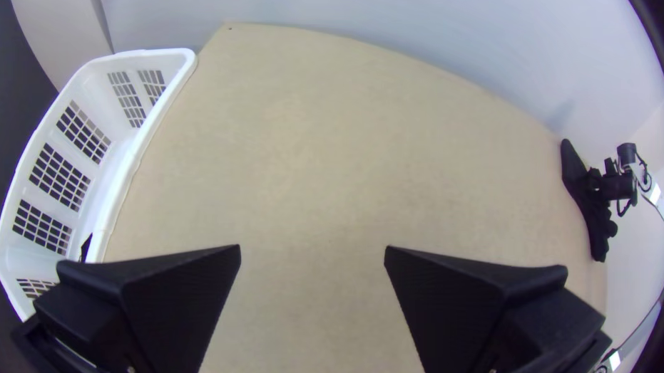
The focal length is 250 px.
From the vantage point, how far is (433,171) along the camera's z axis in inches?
12.67

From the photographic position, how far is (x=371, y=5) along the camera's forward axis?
362mm

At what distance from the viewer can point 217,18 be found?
385 mm

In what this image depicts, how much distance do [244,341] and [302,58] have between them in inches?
16.18

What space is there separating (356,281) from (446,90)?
1.259 feet

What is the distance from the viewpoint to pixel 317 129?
31.4 centimetres

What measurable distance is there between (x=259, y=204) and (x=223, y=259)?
17.7 centimetres

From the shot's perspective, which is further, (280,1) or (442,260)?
(280,1)

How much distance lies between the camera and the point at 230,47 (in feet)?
1.191

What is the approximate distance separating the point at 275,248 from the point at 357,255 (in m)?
0.087

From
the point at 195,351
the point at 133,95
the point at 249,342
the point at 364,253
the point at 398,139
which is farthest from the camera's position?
the point at 133,95

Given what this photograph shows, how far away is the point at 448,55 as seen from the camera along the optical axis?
432 mm

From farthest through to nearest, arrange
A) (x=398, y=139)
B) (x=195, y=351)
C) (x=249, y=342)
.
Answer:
(x=398, y=139), (x=249, y=342), (x=195, y=351)

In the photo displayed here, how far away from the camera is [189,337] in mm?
58

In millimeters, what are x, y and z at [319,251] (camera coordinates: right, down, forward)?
(-13, 68, 250)

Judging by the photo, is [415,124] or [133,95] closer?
[415,124]

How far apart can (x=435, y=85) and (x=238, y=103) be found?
0.350 meters

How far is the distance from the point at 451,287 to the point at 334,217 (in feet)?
0.684

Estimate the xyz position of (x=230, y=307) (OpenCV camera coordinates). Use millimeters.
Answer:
(-99, 121, 208)

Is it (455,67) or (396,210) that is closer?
(396,210)

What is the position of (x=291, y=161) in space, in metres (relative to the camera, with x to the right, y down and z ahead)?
(-0.048, -0.030, 0.288)

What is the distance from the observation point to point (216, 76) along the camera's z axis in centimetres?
32.8

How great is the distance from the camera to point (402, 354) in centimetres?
21.6
